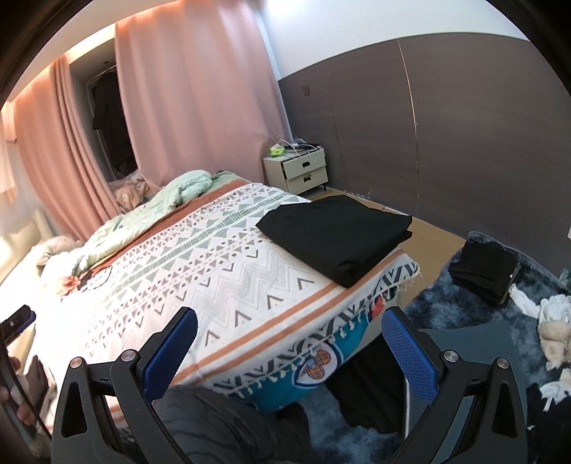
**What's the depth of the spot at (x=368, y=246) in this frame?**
Approximately 462 mm

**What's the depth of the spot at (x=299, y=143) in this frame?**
Approximately 1879 mm

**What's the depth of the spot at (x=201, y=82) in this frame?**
Approximately 1416 mm

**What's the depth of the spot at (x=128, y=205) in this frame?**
Approximately 1540 mm

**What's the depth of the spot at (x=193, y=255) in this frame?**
Approximately 765 mm

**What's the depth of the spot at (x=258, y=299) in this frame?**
Approximately 491 mm

